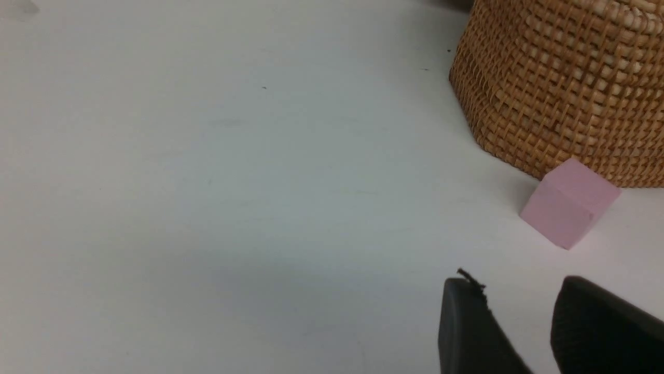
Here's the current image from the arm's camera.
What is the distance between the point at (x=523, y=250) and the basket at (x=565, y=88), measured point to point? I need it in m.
Approximately 0.102 meters.
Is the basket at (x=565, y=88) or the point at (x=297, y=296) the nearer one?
Pretty sure it's the point at (x=297, y=296).
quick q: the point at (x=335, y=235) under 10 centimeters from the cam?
no
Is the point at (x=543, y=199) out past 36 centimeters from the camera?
no
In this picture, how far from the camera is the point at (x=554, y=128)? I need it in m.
Its depth is about 0.300 meters.
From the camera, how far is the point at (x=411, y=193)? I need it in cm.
Looks like 29.7 centimeters.
